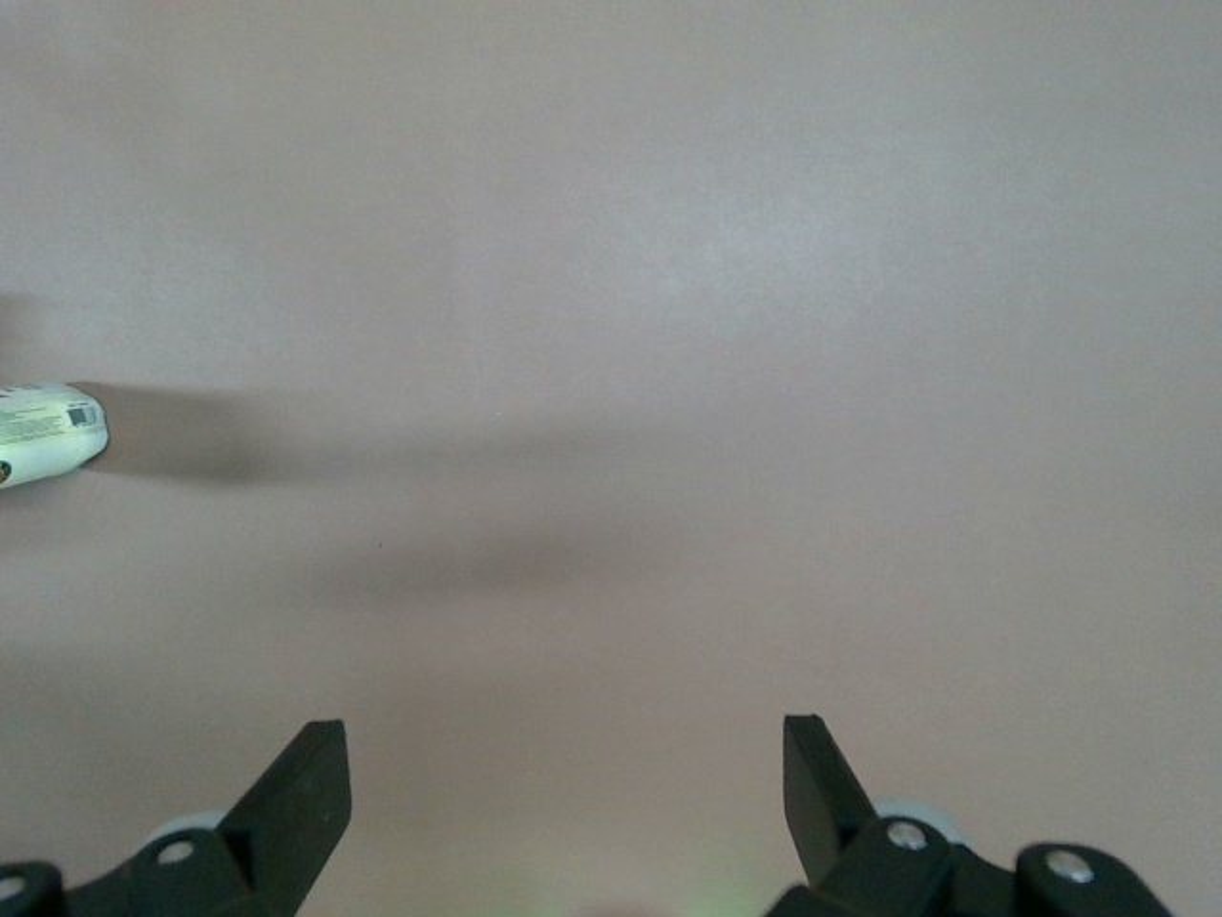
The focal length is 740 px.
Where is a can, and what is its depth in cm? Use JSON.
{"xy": [50, 436], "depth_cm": 53.8}
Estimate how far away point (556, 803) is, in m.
0.669
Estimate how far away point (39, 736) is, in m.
0.669
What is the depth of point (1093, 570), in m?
0.617
